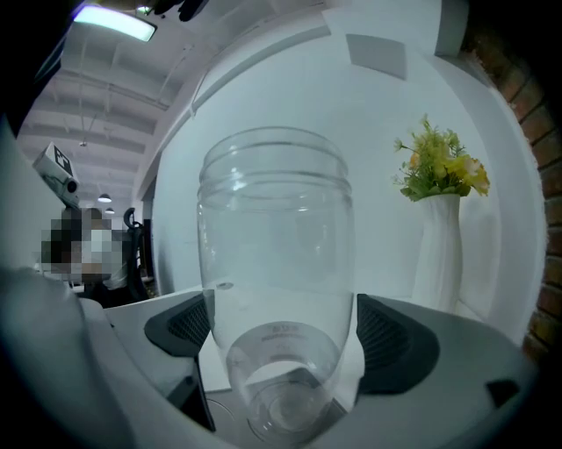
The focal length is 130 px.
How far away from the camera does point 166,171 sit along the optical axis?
113.8 cm

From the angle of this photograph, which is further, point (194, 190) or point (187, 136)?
point (187, 136)

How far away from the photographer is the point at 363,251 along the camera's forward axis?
0.31 m

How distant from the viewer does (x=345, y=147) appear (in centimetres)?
33.8

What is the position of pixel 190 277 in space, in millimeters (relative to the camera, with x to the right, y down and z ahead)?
(-638, 360, 784)

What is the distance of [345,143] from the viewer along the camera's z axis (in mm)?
337

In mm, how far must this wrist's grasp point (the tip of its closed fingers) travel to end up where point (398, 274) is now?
347

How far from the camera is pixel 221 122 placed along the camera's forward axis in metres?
0.65

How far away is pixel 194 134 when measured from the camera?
2.719 ft

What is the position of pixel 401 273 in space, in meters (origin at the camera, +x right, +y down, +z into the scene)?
(0.304, 0.119, 0.256)

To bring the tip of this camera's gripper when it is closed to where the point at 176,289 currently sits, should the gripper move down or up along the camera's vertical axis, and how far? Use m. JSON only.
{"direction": "down", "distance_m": 0.521}

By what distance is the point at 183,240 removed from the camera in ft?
2.71

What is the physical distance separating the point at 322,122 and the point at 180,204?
1049 mm

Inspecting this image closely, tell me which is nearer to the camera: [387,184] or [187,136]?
[387,184]

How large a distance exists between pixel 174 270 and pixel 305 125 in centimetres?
138.0

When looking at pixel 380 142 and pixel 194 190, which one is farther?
pixel 194 190

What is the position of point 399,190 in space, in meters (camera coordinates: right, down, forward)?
(0.301, -0.090, 0.265)

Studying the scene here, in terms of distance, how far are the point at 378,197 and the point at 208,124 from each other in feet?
3.55

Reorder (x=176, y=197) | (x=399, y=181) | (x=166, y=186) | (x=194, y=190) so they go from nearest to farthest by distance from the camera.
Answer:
(x=399, y=181) < (x=194, y=190) < (x=176, y=197) < (x=166, y=186)

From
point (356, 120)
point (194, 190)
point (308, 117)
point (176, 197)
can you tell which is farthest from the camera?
point (176, 197)

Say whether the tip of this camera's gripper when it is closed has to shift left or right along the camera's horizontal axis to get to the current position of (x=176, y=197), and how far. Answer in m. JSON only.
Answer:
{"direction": "left", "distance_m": 0.846}

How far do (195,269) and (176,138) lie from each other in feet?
4.67

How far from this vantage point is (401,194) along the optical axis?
26.3 centimetres

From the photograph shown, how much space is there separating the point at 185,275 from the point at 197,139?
1.02 meters

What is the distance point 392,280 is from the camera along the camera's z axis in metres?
0.27

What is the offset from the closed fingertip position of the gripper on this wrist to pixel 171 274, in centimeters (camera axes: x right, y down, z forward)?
(-101.5, 39.3, 87.7)

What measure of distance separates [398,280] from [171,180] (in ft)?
5.39
